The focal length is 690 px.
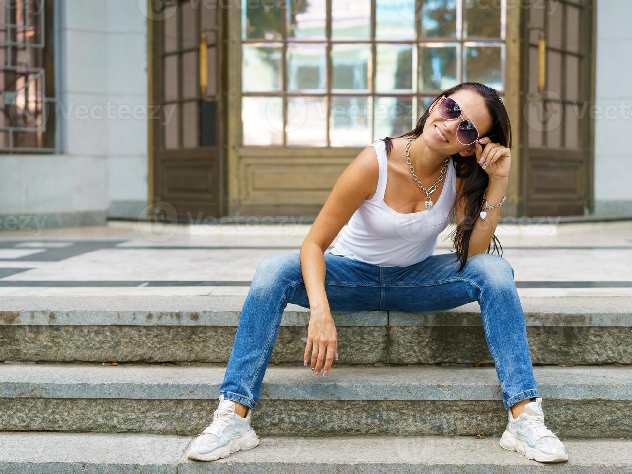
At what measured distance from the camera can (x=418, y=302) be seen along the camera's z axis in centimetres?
219

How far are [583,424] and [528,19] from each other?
4.52 metres

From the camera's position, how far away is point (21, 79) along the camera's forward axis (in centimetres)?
601

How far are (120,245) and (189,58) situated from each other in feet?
6.98

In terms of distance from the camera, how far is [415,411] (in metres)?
2.11

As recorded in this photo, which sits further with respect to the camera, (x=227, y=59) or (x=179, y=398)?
(x=227, y=59)

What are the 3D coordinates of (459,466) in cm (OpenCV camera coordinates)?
(39, 63, 189)

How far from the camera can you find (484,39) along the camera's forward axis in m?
5.77

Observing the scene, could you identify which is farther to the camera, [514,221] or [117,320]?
[514,221]

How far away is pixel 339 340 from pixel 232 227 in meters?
3.46

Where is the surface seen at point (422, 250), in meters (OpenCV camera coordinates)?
(0.33, 0.04, 2.15)

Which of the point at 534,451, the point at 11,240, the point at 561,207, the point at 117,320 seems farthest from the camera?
the point at 561,207

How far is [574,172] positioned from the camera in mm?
6417

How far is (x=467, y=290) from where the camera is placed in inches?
81.5

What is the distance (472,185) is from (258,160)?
396 centimetres

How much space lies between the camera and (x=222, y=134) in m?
5.89

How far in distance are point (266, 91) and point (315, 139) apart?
1.87 feet

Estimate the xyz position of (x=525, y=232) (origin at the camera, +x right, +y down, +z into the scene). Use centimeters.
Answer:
(169, -4, 556)

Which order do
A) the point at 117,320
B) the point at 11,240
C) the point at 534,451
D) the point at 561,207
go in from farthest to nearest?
the point at 561,207, the point at 11,240, the point at 117,320, the point at 534,451

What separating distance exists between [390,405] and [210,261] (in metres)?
1.92

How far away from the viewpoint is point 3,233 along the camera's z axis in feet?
18.6

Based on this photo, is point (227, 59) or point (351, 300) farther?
point (227, 59)

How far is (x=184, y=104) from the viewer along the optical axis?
6.19 m
